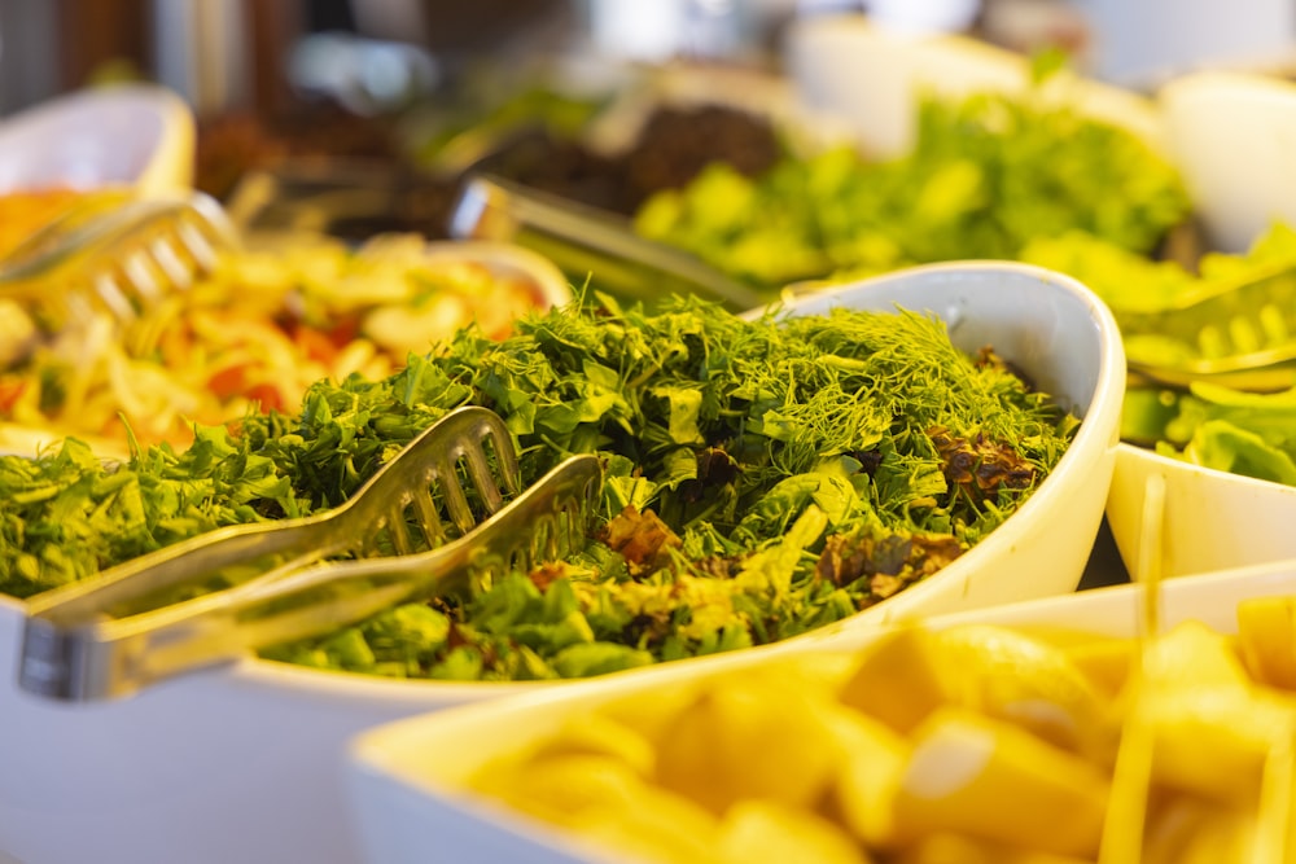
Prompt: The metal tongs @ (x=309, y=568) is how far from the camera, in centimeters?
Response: approximately 66.5 centimeters

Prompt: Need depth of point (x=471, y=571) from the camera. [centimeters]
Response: approximately 66.9 centimeters

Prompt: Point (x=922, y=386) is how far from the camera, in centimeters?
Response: approximately 80.1 centimeters

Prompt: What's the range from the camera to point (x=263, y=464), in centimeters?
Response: approximately 73.8 centimeters

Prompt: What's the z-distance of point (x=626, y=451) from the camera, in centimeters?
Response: approximately 79.0 centimeters

